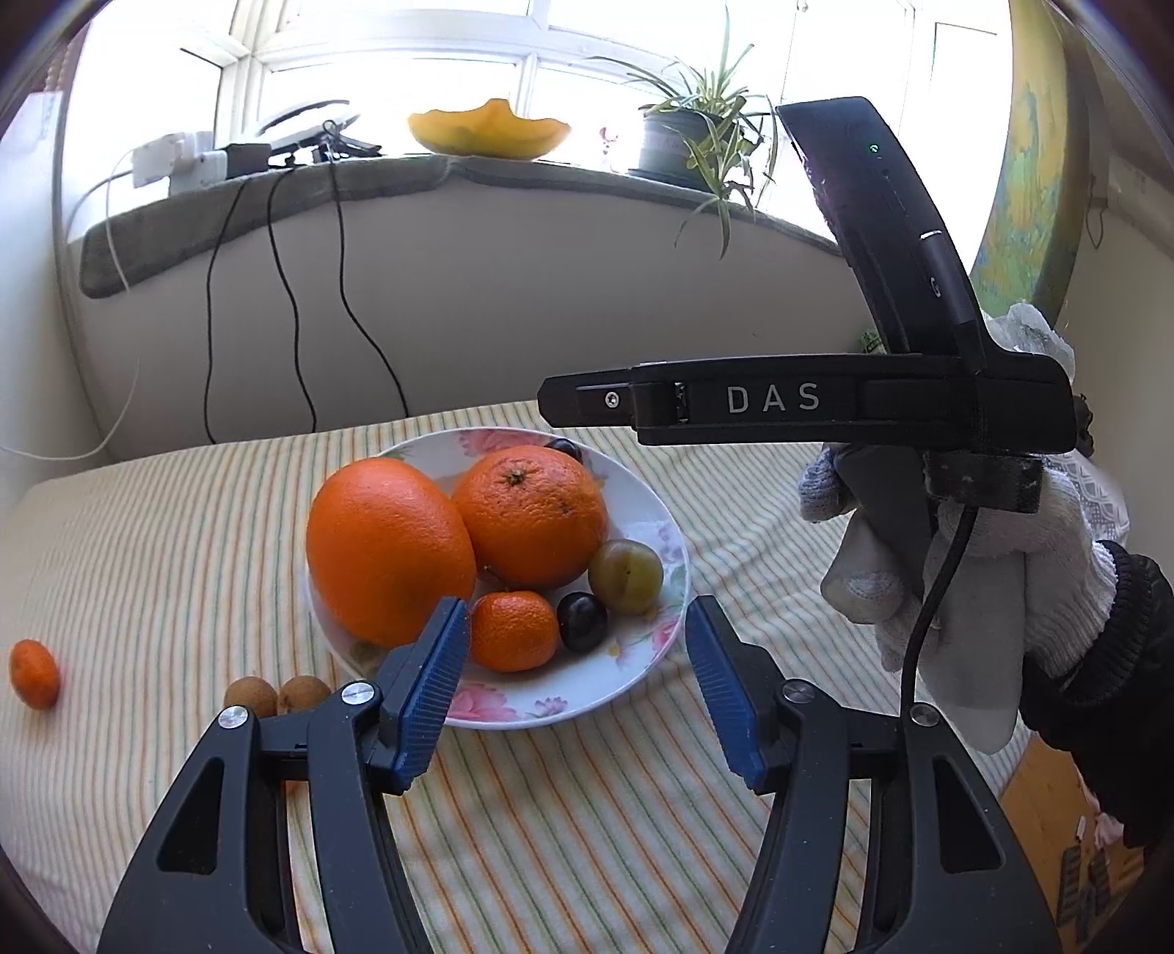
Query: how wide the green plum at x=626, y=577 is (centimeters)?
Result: It's about 3.2 cm across.
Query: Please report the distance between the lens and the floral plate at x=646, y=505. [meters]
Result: The floral plate at x=646, y=505 sits about 0.239 m away.
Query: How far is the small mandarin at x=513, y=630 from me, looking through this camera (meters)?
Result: Roughly 0.162 m from the viewpoint.
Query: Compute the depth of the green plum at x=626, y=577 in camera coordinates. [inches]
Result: The depth is 7.3 in.
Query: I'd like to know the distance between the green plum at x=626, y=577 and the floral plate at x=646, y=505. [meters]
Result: ~0.063 m
